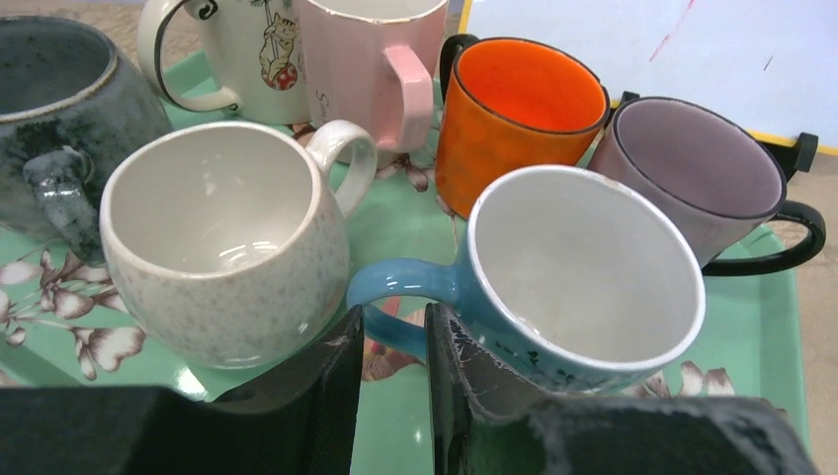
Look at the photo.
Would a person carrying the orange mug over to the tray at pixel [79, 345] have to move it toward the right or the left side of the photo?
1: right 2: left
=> 2
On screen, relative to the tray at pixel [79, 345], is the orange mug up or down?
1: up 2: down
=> 1
